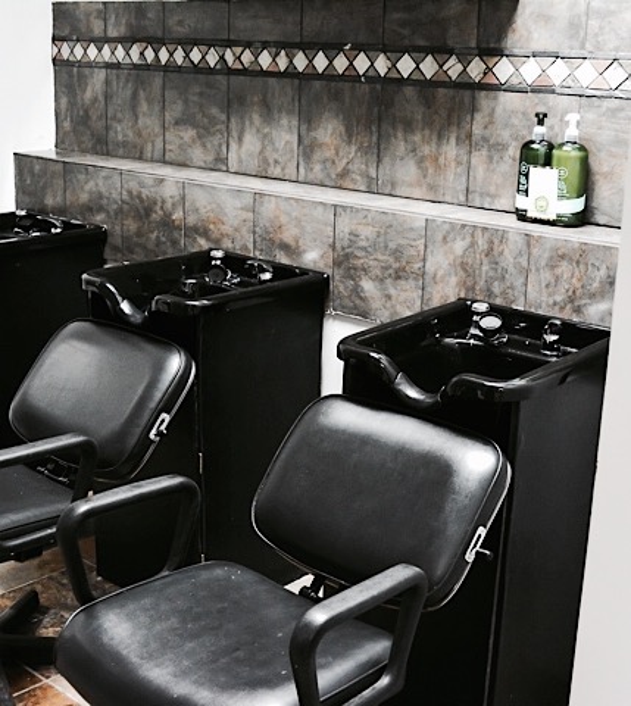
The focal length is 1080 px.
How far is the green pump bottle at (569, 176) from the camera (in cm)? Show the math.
Edges: (570, 113), (570, 227)
Actual size ≈ 28.2 cm
Size in pixels = 227 - 113 = 114 px
Depth = focal length * actual size / size in pixels = 1080 * 28.2 / 114 = 267.2 cm
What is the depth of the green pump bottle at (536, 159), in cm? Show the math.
Edges: (543, 111), (524, 221)
Actual size ≈ 28.1 cm
Size in pixels = sqrt((543 - 524)^2 + (221 - 111)^2) = 112 px
Depth = focal length * actual size / size in pixels = 1080 * 28.1 / 112 = 271.0 cm
